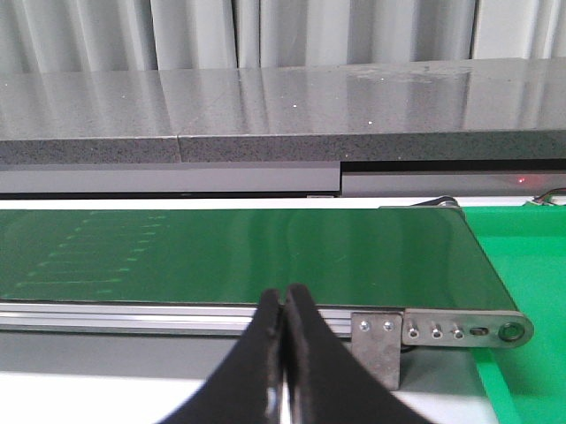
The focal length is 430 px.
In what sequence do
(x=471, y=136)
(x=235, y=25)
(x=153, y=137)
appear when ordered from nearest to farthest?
(x=471, y=136)
(x=153, y=137)
(x=235, y=25)

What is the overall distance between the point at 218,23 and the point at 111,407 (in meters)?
1.011

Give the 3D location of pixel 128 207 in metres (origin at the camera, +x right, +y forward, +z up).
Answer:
(-0.217, 0.626, -0.008)

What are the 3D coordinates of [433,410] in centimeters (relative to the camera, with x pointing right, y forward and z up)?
(10.6, 30.4, -14.4)

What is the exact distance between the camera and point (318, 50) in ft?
3.793

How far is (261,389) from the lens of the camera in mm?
69

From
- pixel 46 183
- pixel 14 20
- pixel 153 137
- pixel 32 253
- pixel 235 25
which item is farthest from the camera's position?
pixel 14 20

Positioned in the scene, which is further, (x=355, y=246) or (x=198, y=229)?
(x=198, y=229)

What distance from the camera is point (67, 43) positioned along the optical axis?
1.246m

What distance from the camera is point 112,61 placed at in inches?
48.54

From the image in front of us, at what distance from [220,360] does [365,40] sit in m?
1.014

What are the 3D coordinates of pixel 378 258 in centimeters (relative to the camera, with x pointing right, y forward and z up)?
(7.9, 34.9, -4.5)

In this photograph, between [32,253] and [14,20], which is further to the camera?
[14,20]

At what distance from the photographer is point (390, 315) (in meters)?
0.292

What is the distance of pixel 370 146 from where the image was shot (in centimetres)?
57.3

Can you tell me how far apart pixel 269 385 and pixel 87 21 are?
131.6 centimetres

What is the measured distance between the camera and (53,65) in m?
1.249

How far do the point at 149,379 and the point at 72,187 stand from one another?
0.407 metres

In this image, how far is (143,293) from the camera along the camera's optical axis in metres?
0.322

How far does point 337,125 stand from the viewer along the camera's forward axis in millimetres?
610

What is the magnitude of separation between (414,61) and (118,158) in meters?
0.843

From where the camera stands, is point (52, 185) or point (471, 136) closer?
point (471, 136)

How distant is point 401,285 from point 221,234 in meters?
0.165
